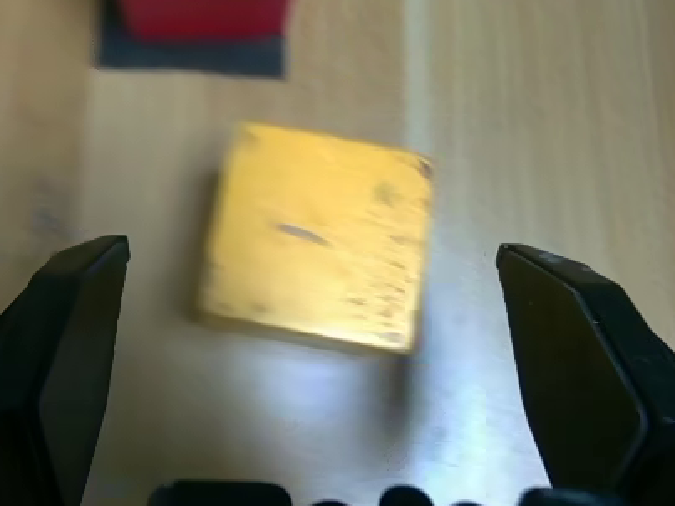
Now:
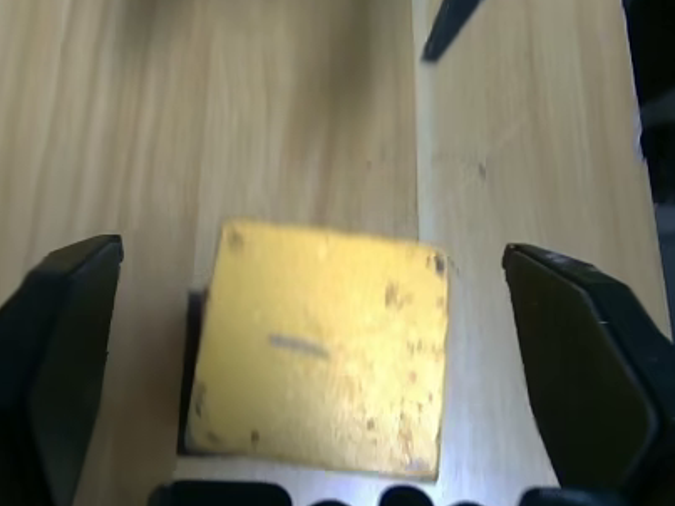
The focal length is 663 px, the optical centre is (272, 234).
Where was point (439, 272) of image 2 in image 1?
moved
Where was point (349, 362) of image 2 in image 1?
moved
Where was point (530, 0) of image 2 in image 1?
out of view
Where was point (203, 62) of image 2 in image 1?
out of view
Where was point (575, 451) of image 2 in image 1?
on the gripper
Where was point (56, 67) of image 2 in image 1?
out of view
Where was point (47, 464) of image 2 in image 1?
on the gripper
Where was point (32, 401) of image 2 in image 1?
on the gripper
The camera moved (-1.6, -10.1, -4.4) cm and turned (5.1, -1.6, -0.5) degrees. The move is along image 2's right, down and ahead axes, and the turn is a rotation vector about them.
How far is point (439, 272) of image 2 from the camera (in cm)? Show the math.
Match in image 1: it moved, so can't triangulate
Estimated depth ≈ 10.9 cm
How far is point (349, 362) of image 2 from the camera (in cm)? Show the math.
Match in image 1: it moved, so can't triangulate
Estimated depth ≈ 10.3 cm
